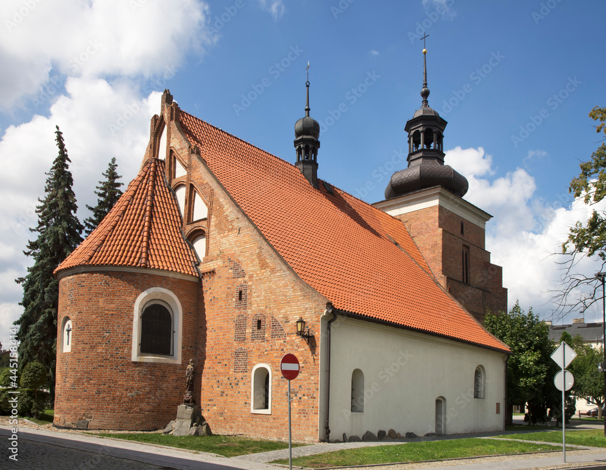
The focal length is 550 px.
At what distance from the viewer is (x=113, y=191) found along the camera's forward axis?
91.8 feet

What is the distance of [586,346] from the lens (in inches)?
1967

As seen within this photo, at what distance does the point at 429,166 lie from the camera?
29031mm

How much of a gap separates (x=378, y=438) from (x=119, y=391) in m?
7.26

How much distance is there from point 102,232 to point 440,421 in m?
12.5

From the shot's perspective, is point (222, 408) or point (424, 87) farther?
point (424, 87)

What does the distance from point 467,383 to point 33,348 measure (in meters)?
17.3

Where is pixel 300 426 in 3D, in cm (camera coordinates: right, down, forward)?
(-7, 477, 1380)

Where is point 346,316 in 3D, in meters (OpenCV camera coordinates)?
(1.14, 2.12, 14.41)

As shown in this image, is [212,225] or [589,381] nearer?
[212,225]

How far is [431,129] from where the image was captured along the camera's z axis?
29.6 metres

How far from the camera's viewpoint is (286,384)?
1424cm

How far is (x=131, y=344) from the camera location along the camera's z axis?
15609mm

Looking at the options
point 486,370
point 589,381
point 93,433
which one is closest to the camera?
point 93,433

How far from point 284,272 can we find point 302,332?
6.03 feet

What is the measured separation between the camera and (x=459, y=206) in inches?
1155

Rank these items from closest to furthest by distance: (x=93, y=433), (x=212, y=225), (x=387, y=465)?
(x=387, y=465) < (x=93, y=433) < (x=212, y=225)

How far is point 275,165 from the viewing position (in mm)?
22500

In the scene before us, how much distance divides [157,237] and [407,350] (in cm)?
852

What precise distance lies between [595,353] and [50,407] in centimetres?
4123

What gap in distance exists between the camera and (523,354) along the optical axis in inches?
949

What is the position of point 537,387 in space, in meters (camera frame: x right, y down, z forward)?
(10.15, 6.59, 23.92)

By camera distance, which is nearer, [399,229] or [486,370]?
[486,370]
